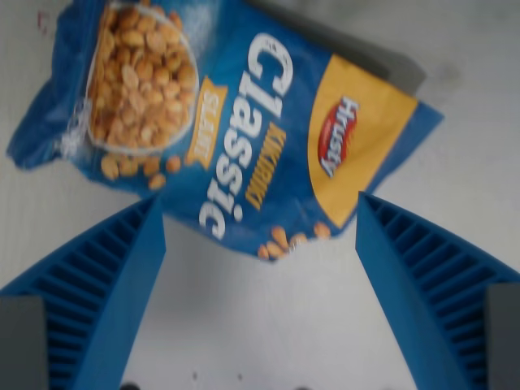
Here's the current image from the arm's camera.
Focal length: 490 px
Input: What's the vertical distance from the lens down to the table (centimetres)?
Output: Approximately 31.2 centimeters
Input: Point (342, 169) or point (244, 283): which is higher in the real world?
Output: Point (342, 169)
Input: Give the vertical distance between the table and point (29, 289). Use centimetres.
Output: Approximately 22.7 centimeters
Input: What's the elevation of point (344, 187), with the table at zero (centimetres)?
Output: Approximately 3.4 centimeters
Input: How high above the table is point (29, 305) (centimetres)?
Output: Approximately 23.4 centimeters
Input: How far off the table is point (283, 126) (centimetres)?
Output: Approximately 2.0 centimeters
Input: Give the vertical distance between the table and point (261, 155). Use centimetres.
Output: Approximately 1.8 centimeters
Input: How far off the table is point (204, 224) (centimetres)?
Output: Approximately 1.9 centimeters
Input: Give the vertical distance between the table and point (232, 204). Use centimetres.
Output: Approximately 2.0 centimeters
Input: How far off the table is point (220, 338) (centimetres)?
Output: Approximately 0.0 centimeters
